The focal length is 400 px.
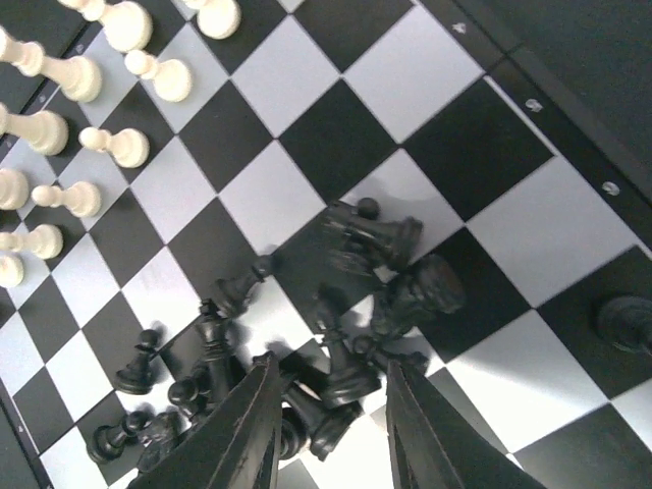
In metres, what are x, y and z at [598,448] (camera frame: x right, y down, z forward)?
(0.078, 0.057, 0.111)

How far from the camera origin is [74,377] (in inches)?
7.16

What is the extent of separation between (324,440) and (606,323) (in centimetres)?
8.7

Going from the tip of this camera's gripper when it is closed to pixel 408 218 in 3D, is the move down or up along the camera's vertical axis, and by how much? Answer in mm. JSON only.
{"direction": "up", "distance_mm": 41}

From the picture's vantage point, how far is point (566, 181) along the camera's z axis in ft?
0.37

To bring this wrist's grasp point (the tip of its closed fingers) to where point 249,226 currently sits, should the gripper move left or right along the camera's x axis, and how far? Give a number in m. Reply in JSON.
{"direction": "left", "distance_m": 0.030}

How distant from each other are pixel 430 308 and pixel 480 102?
0.06 metres

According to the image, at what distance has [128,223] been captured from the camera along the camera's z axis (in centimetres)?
16.8

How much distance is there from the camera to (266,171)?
0.476 feet

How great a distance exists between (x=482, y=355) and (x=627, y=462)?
45mm

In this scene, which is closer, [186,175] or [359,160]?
[359,160]

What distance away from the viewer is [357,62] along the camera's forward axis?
0.436ft

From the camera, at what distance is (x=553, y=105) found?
11.3cm

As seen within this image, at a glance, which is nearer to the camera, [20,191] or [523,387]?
[523,387]

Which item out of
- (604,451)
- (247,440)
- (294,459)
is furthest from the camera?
(294,459)

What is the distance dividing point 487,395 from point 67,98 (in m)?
0.21

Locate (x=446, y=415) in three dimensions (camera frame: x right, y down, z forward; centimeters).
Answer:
(2.0, 2.8, 6.5)

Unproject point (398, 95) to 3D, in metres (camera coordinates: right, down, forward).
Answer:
(0.025, -0.049, 0.128)

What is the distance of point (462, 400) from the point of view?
123mm

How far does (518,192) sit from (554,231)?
0.050 ft

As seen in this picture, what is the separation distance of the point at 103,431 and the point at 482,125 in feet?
0.60

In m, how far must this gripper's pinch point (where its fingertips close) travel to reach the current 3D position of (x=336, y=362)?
0.03

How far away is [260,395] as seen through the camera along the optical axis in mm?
73

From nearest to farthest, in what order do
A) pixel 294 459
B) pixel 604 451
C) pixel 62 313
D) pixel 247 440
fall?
1. pixel 247 440
2. pixel 604 451
3. pixel 294 459
4. pixel 62 313

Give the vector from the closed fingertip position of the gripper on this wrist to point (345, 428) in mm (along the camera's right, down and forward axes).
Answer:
(5, 23, 27)

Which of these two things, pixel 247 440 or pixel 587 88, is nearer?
pixel 247 440

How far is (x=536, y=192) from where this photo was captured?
0.12 metres
